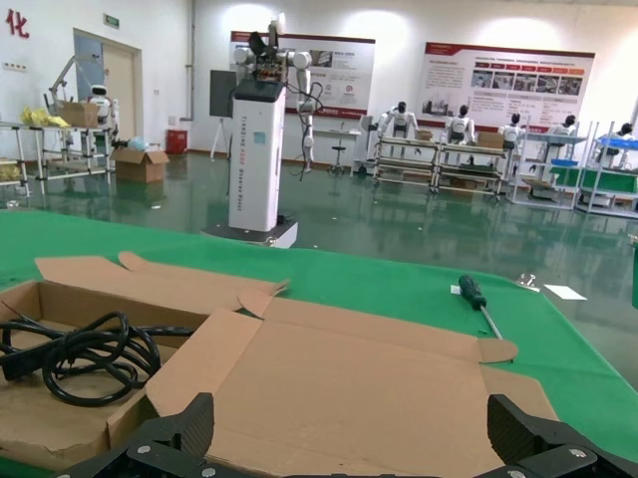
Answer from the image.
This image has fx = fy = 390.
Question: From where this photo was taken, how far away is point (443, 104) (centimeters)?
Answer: 607.2 cm.

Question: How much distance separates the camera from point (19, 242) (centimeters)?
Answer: 72.6 cm.

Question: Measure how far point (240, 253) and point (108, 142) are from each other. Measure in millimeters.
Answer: 5051 mm.

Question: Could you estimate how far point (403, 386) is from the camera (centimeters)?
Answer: 38.2 cm.

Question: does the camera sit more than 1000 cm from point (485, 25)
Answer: No.

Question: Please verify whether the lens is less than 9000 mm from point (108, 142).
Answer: Yes.

